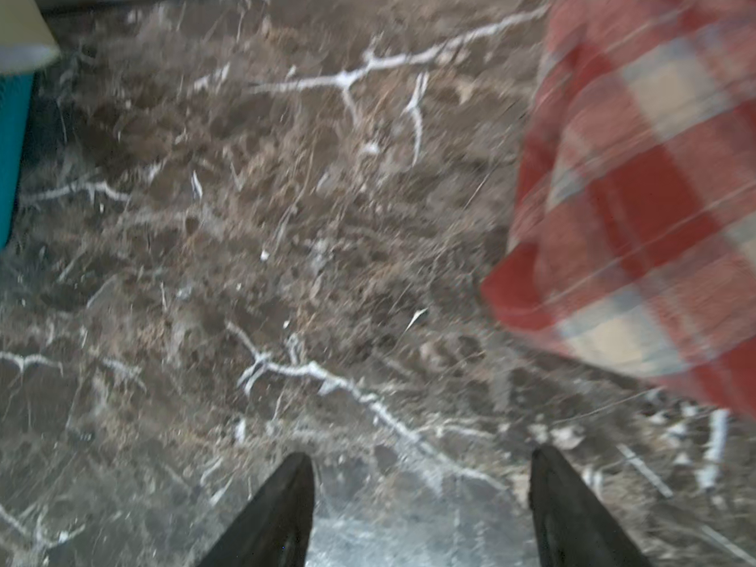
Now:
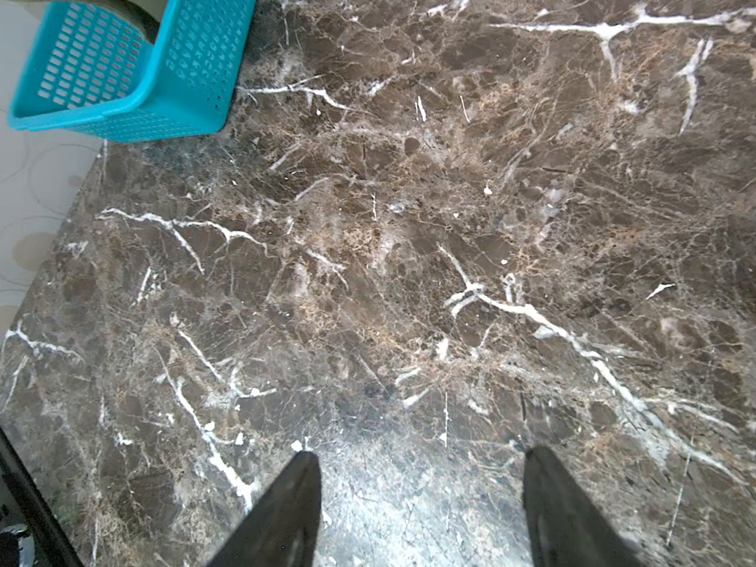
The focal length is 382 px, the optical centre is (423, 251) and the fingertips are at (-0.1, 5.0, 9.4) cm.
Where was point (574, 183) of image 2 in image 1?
[336, 230]
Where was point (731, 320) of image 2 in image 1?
[474, 331]
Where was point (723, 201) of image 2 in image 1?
[454, 220]
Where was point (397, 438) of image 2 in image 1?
[208, 542]
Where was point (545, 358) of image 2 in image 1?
[331, 413]
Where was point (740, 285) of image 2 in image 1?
[477, 296]
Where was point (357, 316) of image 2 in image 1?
[157, 420]
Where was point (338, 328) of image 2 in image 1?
[141, 438]
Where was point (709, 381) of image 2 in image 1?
[465, 395]
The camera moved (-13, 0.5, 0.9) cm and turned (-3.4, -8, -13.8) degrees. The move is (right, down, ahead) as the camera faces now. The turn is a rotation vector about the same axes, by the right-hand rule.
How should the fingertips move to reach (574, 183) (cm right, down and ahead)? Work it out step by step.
In image 1: (336, 230)
Lens distortion: small
Without the rotation = (336, 230) rotated by (3.4, 8, 13.8) degrees = (400, 194)
Parallax in x = 400 - 574 = -174 px
Pixels from centre = 400 - 423 = -23 px
Depth = (focal length · move right - pixels from centre · move ahead) / parallax = (382 · (-13) - (-23) · 0.9) / (-174) = (-4966 - (-20.7)) / (-174) = -4945.3 / (-174) = 28.4 cm
Right of the camera ≈ 11.2 cm
Down from the camera ≈ -4.8 cm
Offset = (right, down, depth) - fingertips = (11.2, -4.8, 28.4) - (-0.1, 5.0, 9.4) = (11.3, -9.8, 19.0) cm
If I closed now, would that point be between the fingertips? no
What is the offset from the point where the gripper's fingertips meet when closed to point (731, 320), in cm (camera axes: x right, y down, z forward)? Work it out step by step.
In image 1: (474, 331)
Lens distortion: small
Without the rotation = (474, 331) rotated by (3.4, 8, 13.8) degrees = (510, 326)
Parallax in x = 510 - 731 = -221 px
Pixels from centre = 510 - 423 = 87 px
Depth = (focal length · move right - pixels from centre · move ahead) / parallax = (382 · (-13) - 87 · 0.9) / (-221) = (-4966 - 78.3) / (-221) = -5044.3 / (-221) = 22.8 cm
Right of the camera ≈ 18.5 cm
Down from the camera ≈ 3.8 cm
Offset = (right, down, depth) - fingertips = (18.5, 3.8, 22.8) - (-0.1, 5.0, 9.4) = (18.6, -1.2, 13.4) cm
If I closed now, would that point be between the fingertips? no
